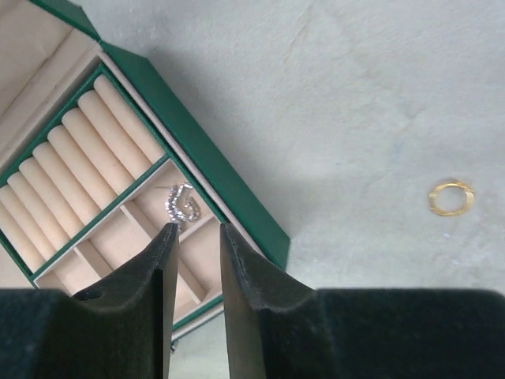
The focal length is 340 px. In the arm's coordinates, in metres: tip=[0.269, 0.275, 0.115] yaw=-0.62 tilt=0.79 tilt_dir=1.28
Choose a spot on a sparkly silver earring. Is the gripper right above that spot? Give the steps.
Sparkly silver earring: at (194, 213)
Going straight down, the gripper lands at: (224, 209)
Gap right in the picture ~ -0.023 m
Gap up in the picture ~ -0.007 m
Picture right, in the arm's axes = (cos(yaw), sin(yaw)) = (cos(-0.62), sin(-0.62)) = (0.814, -0.581)
Picture up, in the arm's axes = (-sin(yaw), cos(yaw)) = (0.581, 0.814)
Move = gap right * picture right + gap up * picture up = -0.023 * (0.814, -0.581) + (-0.007) * (0.581, 0.814) = (-0.023, 0.008) m
Target = tip + move = (0.269, 0.275) + (-0.023, 0.008) = (0.246, 0.283) m
Length of the move = sqrt((-0.023)**2 + 0.008**2) = 0.024 m
Lined up (within 0.02 m)? 0.024 >= 0.02, so no
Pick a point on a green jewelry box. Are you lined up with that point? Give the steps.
Green jewelry box: at (1, 246)
Going straight down, the gripper lands at: (224, 209)
Gap right in the picture ~ -0.188 m
Gap up in the picture ~ -0.046 m
Picture right, in the arm's axes = (cos(yaw), sin(yaw)) = (cos(-0.62), sin(-0.62)) = (0.814, -0.581)
Picture up, in the arm's axes = (-sin(yaw), cos(yaw)) = (0.581, 0.814)
Move = gap right * picture right + gap up * picture up = -0.188 * (0.814, -0.581) + (-0.046) * (0.581, 0.814) = (-0.180, 0.072) m
Target = tip + move = (0.269, 0.275) + (-0.180, 0.072) = (0.089, 0.347) m
Length of the move = sqrt((-0.180)**2 + 0.072**2) = 0.194 m
Lined up (within 0.02 m)? 0.194 >= 0.02, so no
